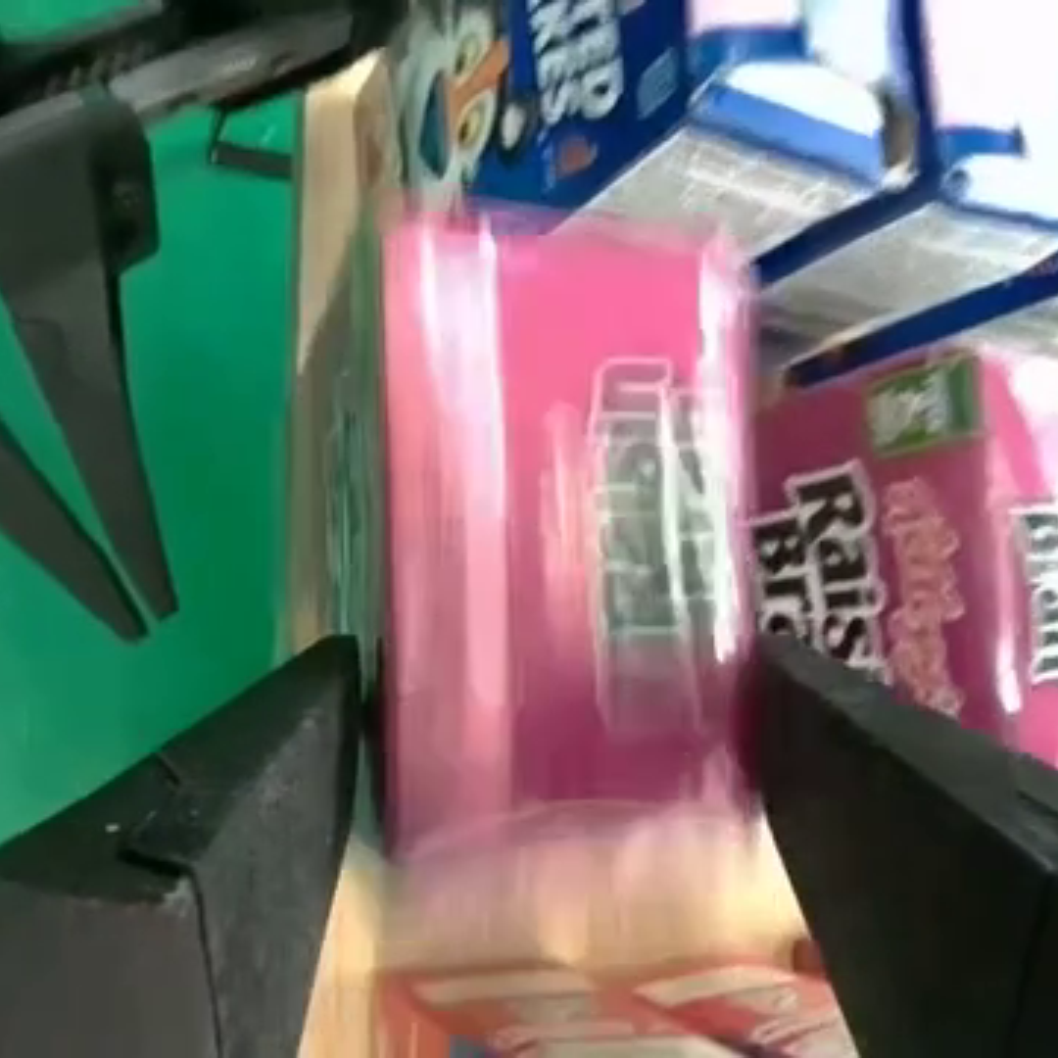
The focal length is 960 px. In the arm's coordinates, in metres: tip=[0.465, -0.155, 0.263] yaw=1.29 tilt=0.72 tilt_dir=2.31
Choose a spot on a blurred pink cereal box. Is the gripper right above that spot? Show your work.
Blurred pink cereal box: at (562, 559)
Going straight down, the gripper lands at: (577, 686)
Error right in the image ≈ -0.008 m
Error up in the image ≈ 0.012 m
Image right, in the arm's axes = (cos(yaw), sin(yaw)) = (cos(1.29), sin(1.29)) = (0.277, 0.961)
Image up, in the arm's axes = (-sin(yaw), cos(yaw)) = (-0.961, 0.277)
Move = error right × image right + error up × image up = -0.008 × (0.277, 0.961) + 0.012 × (-0.961, 0.277) = (-0.014, -0.004) m
Target = tip + move = (0.465, -0.155) + (-0.014, -0.004) = (0.451, -0.159) m
Distance to move = √((-0.014)² + (-0.004)²) = 0.015 m
Lined up (within 0.02 m)? 0.015 < 0.02, so yes
